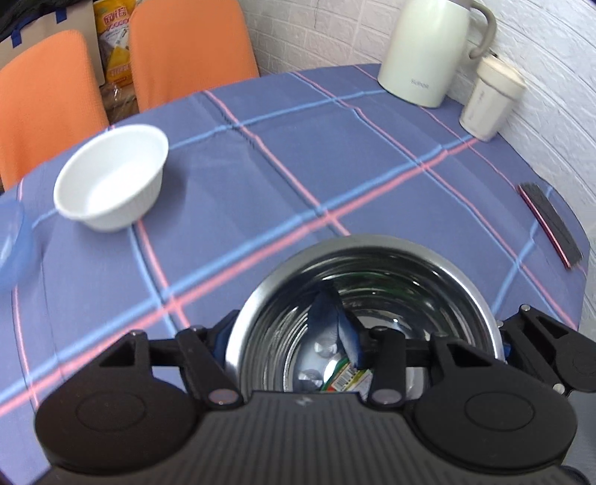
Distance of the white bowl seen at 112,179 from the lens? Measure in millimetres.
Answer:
214 mm
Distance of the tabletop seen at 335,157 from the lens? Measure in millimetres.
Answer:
289 mm
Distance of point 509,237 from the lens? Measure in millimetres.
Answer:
268 mm
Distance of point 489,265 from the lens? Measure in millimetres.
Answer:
240 mm
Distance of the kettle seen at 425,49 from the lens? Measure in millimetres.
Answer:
330 mm
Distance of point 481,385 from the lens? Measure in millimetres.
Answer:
56 mm
